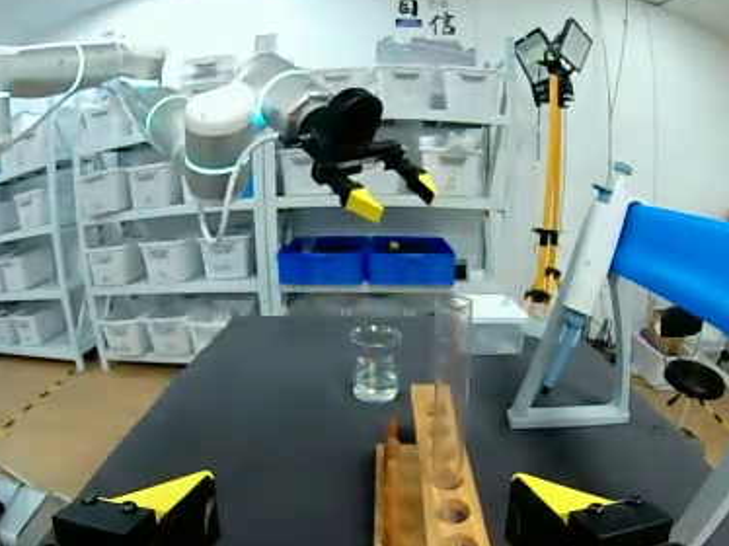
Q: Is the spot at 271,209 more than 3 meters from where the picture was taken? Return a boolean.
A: false
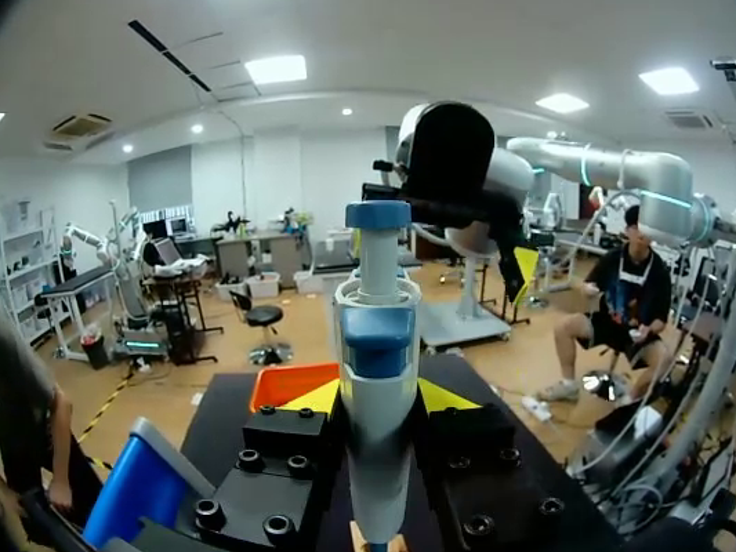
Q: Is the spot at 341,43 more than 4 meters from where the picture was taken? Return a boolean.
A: false
